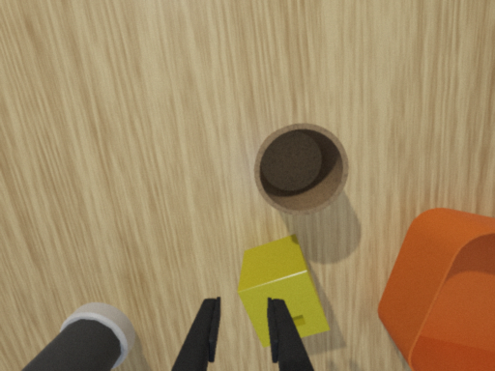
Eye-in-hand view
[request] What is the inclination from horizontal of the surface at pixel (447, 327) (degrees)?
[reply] 0
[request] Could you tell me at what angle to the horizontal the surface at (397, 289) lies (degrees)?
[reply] 90
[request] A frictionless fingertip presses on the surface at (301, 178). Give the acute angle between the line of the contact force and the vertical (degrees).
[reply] 0
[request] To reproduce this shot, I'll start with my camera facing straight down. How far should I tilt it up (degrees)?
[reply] 13
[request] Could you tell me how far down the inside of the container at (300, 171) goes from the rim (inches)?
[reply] 2.5
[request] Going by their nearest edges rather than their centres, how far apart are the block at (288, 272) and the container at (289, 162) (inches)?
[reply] 1.8
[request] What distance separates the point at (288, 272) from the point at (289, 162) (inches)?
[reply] 4.2
